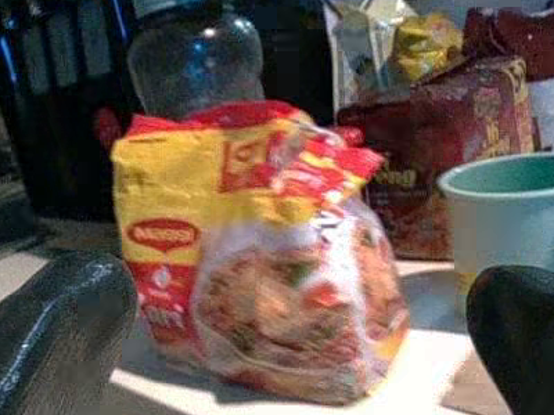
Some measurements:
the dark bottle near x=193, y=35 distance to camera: 362 mm
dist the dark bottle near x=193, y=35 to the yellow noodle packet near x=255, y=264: 177 mm
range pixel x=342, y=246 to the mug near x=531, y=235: 92 mm
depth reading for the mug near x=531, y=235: 273 mm
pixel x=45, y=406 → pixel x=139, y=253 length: 245 mm
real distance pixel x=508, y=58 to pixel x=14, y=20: 462 mm
